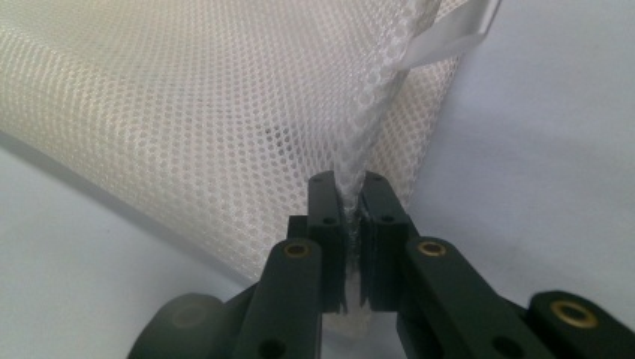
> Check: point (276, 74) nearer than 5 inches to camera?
No
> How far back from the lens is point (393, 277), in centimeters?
About 7.7 centimeters
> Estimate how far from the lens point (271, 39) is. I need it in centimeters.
About 18.1 centimeters
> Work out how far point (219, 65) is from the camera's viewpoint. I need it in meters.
About 0.171 meters
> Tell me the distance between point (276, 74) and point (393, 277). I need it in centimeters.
About 12.6 centimeters
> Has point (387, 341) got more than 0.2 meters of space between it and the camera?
No
